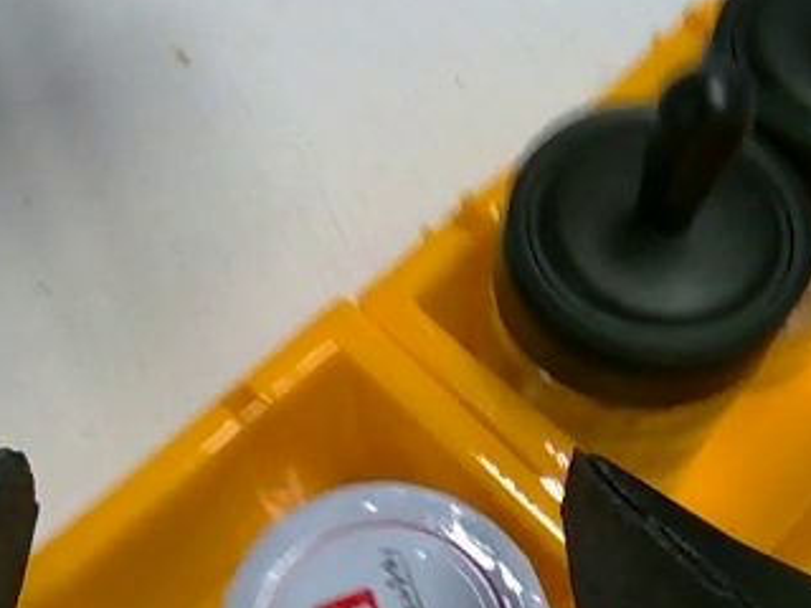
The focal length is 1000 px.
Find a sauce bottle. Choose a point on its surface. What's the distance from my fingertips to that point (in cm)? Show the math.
Where the fingertips would meet: pixel (295, 477), depth ≈ 14.9 cm
Sauce bottle: pixel (655, 257), depth ≈ 19.0 cm
Forward = object depth − fingertip depth = 19.0 − 14.9 = 4.1 cm
Right of the fingertips ≈ 6.7 cm
Down from the fingertips ≈ -3.8 cm
Distance = √(forward² + right² + down²) = √(4.1² + 6.7² + (-3.8)²) = 8.7 cm
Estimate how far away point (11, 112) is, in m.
0.358
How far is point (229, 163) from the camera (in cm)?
34.3
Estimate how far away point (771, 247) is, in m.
0.189
